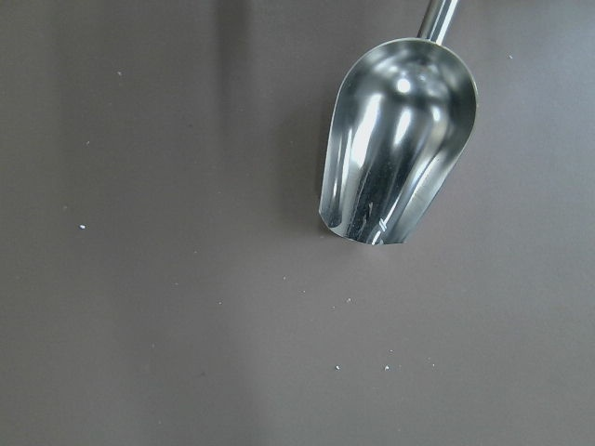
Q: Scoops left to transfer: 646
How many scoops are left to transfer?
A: 646 scoops
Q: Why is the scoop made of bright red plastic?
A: The scoop isn't red plastic; it is shiny silver metal.
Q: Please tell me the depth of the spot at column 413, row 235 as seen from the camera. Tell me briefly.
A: 34.0 centimetres or so.
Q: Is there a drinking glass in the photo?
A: No, there is no drinking glass in view.
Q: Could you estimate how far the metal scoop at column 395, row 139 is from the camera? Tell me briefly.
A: Its depth is about 31.4 centimetres.
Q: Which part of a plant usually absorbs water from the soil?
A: The roots
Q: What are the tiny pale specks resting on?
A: The plain grey-brown surface
